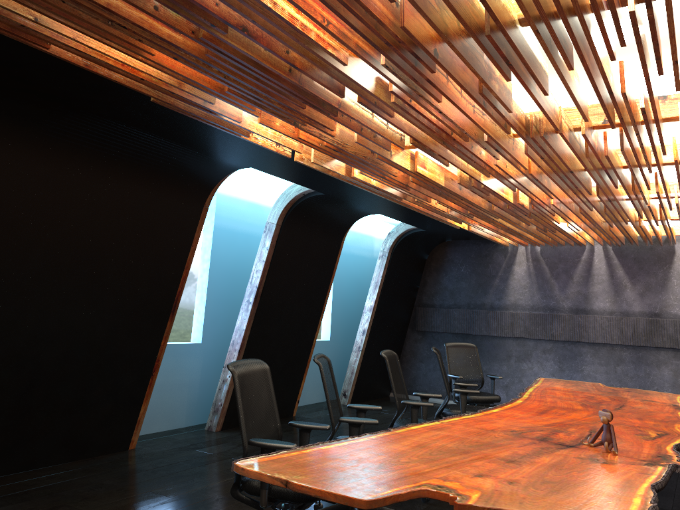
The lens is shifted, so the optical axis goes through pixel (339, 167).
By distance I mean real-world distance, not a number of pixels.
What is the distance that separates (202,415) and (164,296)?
2.53 meters

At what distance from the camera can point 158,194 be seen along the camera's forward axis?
5.99 meters

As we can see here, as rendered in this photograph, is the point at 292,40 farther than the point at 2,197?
No

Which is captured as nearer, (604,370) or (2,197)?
(2,197)

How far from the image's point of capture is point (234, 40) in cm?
309

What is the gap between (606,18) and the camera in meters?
2.77

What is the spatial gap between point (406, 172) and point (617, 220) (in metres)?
3.48

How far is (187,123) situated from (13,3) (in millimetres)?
2100

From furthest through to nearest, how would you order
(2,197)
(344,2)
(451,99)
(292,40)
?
(2,197), (451,99), (292,40), (344,2)

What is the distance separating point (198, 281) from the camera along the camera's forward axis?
826 cm

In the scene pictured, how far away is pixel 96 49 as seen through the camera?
3250 mm

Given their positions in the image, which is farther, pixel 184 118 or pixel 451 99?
pixel 184 118

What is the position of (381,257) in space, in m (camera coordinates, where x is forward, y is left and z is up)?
(10.45, -0.74, -1.62)

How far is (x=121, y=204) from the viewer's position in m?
5.65

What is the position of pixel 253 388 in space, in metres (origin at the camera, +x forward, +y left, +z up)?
(3.83, 0.57, -1.46)

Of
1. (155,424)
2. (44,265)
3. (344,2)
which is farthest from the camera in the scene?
(155,424)

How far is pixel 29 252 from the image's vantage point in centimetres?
499

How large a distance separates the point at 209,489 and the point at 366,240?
741 centimetres

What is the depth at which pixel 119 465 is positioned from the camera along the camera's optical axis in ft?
18.7

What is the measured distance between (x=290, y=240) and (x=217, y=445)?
104 inches

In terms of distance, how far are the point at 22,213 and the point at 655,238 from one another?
9333 millimetres

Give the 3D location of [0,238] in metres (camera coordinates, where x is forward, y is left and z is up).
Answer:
(4.77, 2.78, -0.58)

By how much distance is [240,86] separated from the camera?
3639 mm
